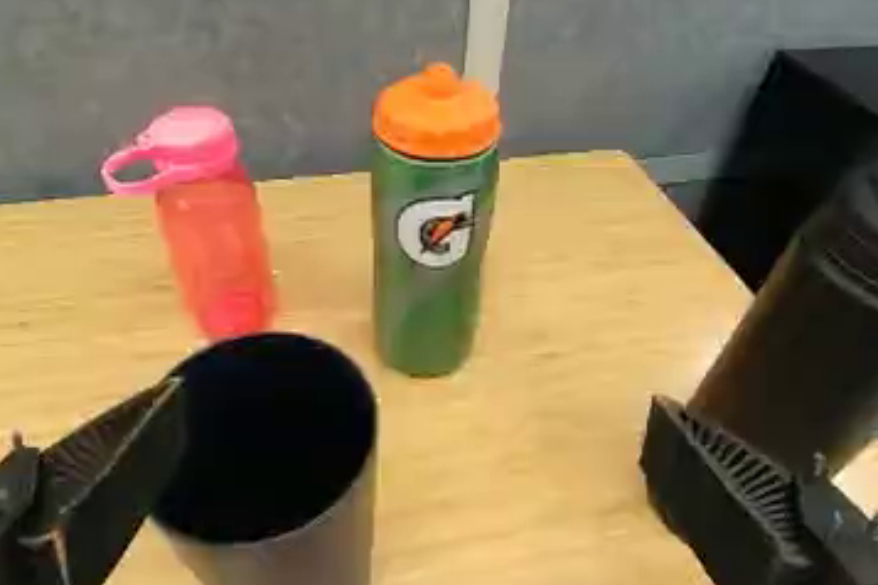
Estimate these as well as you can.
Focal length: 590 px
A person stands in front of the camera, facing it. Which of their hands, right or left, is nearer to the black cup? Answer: right
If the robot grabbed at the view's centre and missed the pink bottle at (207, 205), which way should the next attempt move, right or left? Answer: left
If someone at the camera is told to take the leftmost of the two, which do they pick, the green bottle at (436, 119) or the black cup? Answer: the black cup
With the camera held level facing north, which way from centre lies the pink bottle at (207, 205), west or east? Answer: west
